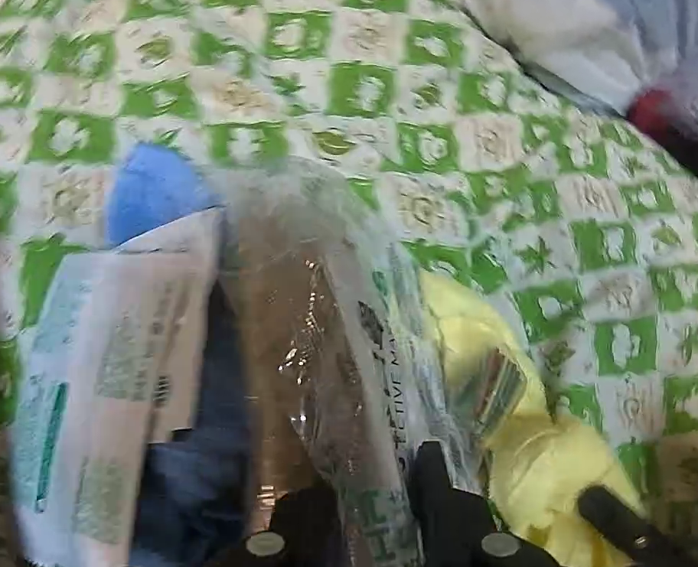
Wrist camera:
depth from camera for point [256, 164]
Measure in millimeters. 227 mm
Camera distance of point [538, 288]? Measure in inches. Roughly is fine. 11 in
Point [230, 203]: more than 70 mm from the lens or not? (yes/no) yes
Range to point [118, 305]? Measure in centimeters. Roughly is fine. 15 cm
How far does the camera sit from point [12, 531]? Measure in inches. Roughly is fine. 5 in
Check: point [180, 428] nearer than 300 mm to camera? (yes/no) yes
